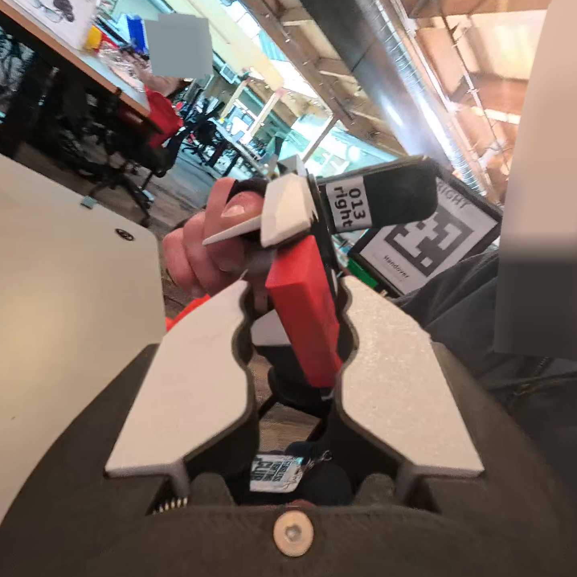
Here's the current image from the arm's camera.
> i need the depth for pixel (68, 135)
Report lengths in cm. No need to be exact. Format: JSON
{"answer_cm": 240}
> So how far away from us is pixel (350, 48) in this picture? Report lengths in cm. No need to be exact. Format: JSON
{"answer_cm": 404}
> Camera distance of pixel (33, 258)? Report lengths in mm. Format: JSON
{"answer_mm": 407}
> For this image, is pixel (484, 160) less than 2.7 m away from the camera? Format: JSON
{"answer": false}
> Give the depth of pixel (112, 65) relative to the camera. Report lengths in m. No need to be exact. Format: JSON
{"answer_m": 1.79}
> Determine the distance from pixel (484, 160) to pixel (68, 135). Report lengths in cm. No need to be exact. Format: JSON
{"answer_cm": 533}
